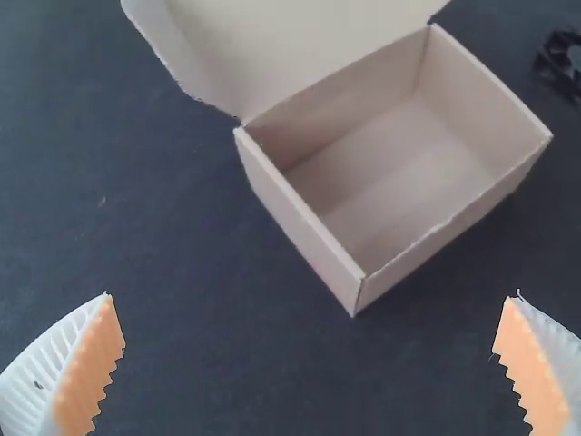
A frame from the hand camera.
[request] Can you tell how far the surface at (x=368, y=392) is from the camera?
(1) 0.084 m
(2) 0.166 m
(3) 0.328 m
[reply] (3)
[request] Range to the box at (x=399, y=182)?
(1) 0.227 m
(2) 0.134 m
(3) 0.386 m
[reply] (3)
[request] Can you tell how far the surface at (x=122, y=78) is from the camera?
(1) 0.307 m
(2) 0.440 m
(3) 0.214 m
(4) 0.149 m
[reply] (2)
